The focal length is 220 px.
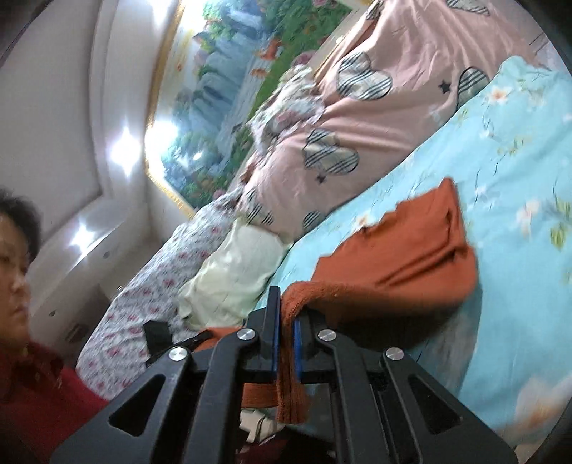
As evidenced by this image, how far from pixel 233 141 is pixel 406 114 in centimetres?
94.9

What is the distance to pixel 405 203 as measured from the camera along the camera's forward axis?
0.442 metres

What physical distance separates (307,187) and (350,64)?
1.609 feet

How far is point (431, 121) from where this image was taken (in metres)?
0.464

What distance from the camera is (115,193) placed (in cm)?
175.5

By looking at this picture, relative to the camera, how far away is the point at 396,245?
0.391m

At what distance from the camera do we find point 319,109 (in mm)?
674

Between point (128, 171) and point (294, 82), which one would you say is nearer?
point (294, 82)

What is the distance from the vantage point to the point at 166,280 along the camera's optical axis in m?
0.836

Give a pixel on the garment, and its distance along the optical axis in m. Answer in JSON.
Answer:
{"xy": [404, 264], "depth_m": 0.314}

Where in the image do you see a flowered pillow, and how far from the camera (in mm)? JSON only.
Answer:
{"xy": [142, 303], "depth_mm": 737}

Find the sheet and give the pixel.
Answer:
[501, 150]

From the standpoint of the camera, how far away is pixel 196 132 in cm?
126.9

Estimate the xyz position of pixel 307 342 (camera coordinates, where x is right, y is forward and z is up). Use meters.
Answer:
(0.009, 0.078, -0.042)

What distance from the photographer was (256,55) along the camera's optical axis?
76.7 cm

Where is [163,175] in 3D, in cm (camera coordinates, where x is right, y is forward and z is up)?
(-114.5, 179.9, 57.6)

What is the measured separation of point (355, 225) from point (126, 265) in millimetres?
3391

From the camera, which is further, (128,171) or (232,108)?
(128,171)

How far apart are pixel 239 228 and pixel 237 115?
24.31 inches

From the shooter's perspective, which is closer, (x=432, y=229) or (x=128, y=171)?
(x=432, y=229)
